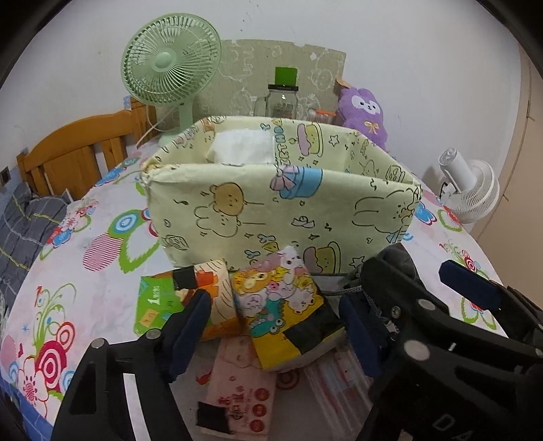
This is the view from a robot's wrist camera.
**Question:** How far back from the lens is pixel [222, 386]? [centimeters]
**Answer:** 9.3 centimeters

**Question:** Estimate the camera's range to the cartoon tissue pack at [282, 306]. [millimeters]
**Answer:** 113 millimeters

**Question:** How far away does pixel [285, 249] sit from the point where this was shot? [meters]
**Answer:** 0.148 meters

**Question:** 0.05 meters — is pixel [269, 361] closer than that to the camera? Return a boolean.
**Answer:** false

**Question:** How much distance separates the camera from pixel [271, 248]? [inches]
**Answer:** 5.9 inches

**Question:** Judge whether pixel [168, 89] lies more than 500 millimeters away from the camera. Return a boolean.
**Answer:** false

